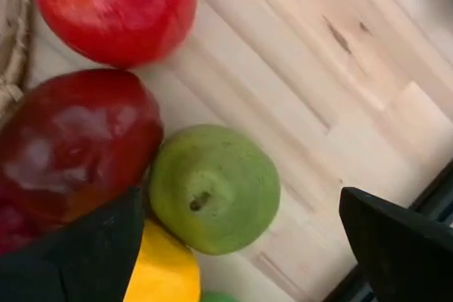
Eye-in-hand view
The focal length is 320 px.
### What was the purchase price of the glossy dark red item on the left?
The photo cannot show its price.

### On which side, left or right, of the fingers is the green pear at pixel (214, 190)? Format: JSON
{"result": "left"}

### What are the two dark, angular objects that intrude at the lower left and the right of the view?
The fingers of a gripper

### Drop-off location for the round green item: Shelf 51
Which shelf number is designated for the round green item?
Shelf 51

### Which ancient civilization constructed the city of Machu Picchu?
The Inca civilization

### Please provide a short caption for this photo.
Colorful produce on a wooden surface

